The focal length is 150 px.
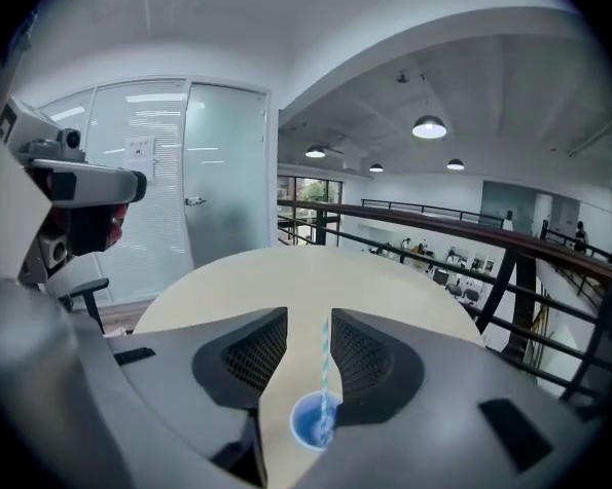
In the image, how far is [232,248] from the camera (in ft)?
6.06

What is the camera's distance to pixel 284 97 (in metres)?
1.47

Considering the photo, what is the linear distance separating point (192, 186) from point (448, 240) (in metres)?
7.33

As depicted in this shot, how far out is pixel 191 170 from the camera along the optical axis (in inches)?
52.72

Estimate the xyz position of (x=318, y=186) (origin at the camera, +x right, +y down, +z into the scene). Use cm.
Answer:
(52.6, -250.4, 642.5)

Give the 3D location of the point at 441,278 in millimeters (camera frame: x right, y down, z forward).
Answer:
(6462, 1721, 5956)

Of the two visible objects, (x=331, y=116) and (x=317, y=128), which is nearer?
(x=331, y=116)

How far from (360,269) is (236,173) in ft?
5.52

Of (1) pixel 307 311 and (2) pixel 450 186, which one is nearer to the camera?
(1) pixel 307 311

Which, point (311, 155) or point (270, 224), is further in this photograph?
point (311, 155)

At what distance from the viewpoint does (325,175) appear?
5.68 meters

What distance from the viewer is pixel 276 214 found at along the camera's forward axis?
1.97m

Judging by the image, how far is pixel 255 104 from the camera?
1.43m

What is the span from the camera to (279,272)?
638 mm

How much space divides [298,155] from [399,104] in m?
3.30

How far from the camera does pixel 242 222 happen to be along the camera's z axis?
71.62 inches

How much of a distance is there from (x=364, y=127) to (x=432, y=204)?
3723 millimetres

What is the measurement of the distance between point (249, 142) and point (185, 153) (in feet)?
2.37

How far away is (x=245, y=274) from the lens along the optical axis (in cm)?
60.9

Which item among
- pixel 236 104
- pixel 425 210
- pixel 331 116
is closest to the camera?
pixel 236 104

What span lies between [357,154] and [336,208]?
4.09 meters

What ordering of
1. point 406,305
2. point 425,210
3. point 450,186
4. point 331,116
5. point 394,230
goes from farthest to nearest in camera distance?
point 394,230
point 425,210
point 450,186
point 331,116
point 406,305

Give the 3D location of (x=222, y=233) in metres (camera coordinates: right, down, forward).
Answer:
(-0.992, -0.122, 1.732)
